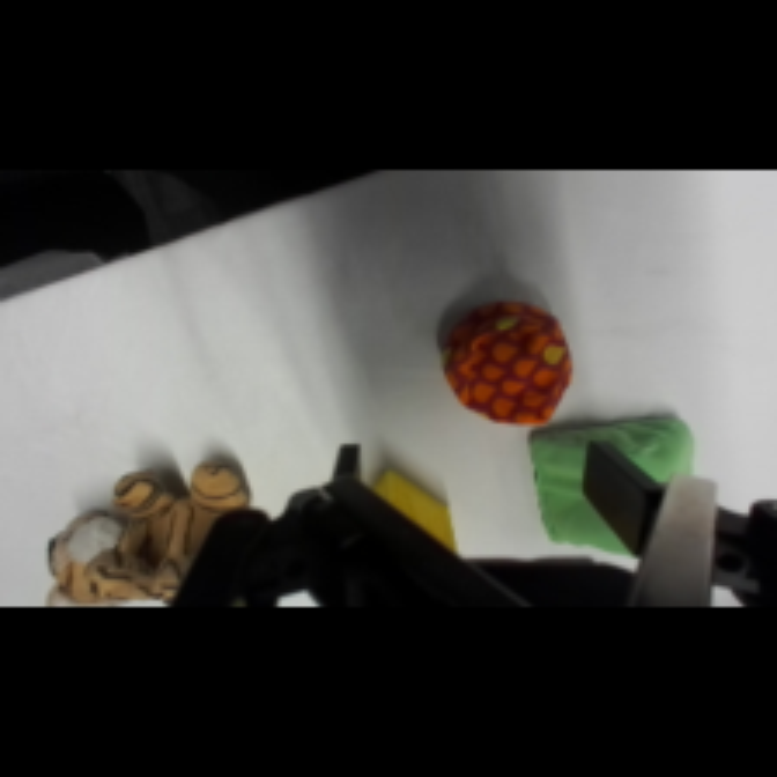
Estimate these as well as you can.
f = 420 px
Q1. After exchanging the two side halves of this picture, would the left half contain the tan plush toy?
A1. no

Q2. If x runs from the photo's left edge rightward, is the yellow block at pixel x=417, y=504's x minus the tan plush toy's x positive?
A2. yes

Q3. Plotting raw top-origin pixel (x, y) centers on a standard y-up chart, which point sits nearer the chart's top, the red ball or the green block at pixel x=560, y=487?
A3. the green block

